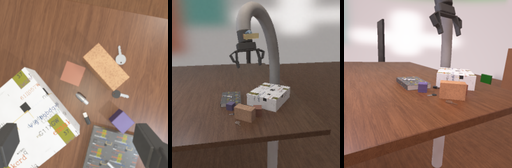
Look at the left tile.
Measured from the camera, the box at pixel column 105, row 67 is 32.4 centimetres away.
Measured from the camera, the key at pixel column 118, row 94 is 38.6 centimetres away.
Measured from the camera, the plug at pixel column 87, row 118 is 37.4 centimetres away.
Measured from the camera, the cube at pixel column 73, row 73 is 34.1 centimetres away.
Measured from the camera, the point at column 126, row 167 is 36.5 centimetres away.
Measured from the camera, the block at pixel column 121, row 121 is 35.0 centimetres away.
